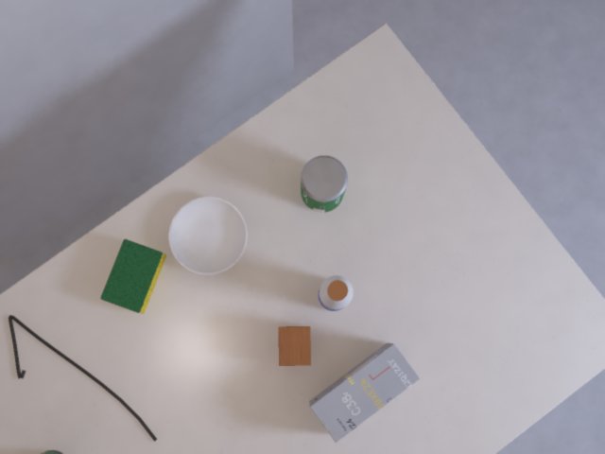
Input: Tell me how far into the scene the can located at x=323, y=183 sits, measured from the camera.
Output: 111.5 centimetres
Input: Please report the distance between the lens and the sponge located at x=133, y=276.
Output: 116.5 centimetres
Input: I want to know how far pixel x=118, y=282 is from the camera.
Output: 116.4 centimetres
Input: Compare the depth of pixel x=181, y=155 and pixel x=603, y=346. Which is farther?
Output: pixel x=181, y=155
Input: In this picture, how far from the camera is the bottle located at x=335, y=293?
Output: 104.2 centimetres
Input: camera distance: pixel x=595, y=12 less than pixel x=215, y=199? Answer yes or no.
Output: no
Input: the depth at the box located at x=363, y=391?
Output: 108.4 centimetres
